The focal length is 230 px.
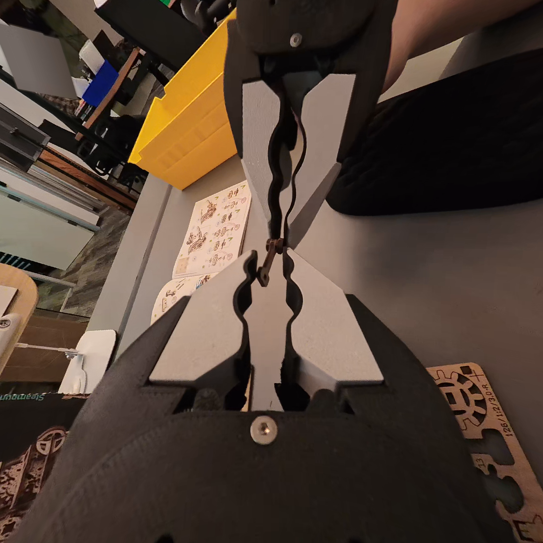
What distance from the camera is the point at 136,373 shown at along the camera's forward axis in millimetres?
66

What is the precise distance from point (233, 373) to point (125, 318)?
42.5cm

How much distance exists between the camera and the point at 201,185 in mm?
439

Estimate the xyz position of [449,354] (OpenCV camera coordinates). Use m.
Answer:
(0.112, 0.052, 0.143)

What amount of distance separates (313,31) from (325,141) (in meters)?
0.050

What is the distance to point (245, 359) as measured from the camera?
73 mm

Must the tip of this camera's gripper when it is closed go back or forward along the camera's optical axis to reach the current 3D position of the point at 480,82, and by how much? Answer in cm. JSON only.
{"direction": "forward", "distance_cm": 2.5}

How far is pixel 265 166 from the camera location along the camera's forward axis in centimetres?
14.2

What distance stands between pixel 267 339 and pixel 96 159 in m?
2.563

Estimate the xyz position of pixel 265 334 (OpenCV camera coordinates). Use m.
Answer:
(-0.006, 0.063, 0.227)

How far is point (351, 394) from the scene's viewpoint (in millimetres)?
60

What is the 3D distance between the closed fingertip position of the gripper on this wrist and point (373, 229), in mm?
108

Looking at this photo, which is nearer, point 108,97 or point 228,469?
point 228,469

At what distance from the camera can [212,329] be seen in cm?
8.0

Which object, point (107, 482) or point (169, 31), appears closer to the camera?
point (107, 482)

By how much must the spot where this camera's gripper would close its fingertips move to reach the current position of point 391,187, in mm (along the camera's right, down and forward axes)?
(100, -56, 36)

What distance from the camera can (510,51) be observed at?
7.64 inches

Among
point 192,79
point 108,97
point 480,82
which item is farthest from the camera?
point 108,97

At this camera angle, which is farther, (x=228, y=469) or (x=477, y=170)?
(x=477, y=170)

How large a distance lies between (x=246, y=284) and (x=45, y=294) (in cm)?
552.1

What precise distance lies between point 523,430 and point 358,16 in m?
0.218

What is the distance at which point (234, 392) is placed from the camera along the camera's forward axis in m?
0.219

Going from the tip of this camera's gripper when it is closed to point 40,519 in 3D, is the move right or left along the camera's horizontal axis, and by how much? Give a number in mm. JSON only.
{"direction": "left", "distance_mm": 42}

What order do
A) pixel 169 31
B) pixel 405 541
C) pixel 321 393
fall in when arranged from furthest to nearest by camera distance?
1. pixel 169 31
2. pixel 321 393
3. pixel 405 541

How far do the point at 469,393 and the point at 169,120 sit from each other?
0.662m

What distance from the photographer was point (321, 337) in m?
0.076

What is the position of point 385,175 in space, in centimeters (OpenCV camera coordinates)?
(9.8, -8.2, 19.5)
